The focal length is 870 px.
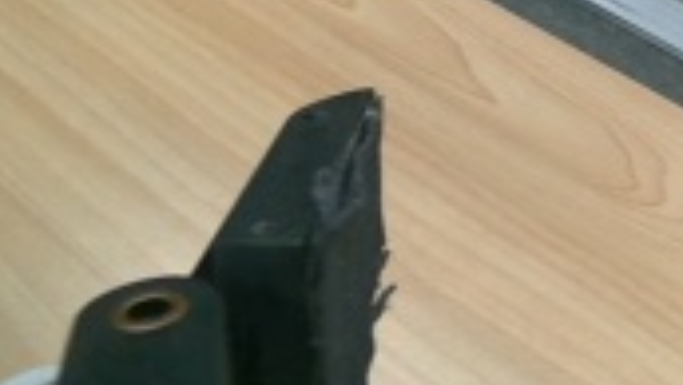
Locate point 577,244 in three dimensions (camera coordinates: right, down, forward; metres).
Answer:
(0.092, 0.020, 0.328)

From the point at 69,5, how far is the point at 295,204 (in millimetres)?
377

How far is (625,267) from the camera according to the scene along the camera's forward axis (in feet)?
1.051

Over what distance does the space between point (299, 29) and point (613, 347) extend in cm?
19.9

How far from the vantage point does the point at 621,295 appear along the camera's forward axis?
1.034ft

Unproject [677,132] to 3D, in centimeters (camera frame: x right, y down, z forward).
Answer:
(14.2, -2.4, 34.9)

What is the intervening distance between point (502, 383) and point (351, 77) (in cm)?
15.0

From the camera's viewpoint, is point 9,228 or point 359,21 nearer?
point 9,228

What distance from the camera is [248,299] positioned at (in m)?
0.074

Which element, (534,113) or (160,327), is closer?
(160,327)

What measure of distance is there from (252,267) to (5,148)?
33.6 cm

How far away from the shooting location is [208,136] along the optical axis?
374 millimetres

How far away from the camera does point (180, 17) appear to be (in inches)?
16.23

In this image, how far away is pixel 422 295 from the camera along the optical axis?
326 millimetres

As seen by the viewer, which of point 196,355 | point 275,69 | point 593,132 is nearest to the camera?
point 196,355

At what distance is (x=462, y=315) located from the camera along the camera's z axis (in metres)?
0.319

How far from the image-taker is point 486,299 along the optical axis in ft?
1.055

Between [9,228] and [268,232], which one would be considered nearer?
[268,232]

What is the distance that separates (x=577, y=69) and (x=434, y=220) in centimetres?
9.9

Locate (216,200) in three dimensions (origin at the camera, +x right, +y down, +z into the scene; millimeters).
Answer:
(-47, 2, 357)

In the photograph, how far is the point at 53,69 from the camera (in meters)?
0.404

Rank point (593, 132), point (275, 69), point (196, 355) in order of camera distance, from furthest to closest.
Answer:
point (275, 69) > point (593, 132) > point (196, 355)

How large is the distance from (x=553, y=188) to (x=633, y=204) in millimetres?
32
